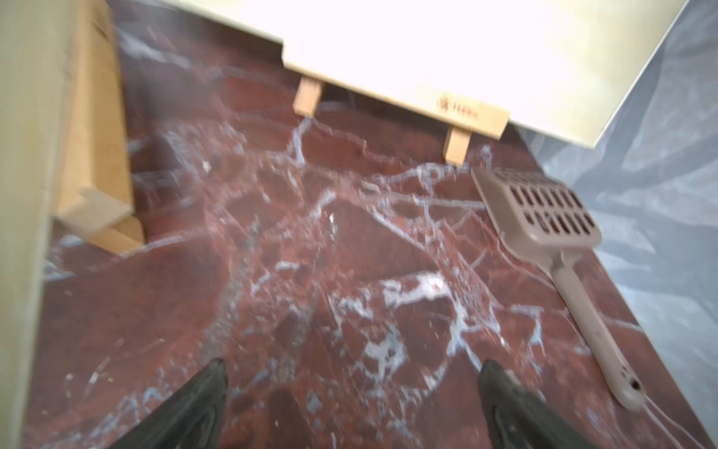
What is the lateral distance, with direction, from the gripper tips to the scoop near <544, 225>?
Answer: 16 cm to the right.
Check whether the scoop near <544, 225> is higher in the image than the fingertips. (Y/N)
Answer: Y.
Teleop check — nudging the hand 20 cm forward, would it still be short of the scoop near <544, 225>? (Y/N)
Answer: N.
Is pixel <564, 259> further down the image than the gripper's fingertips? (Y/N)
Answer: N.
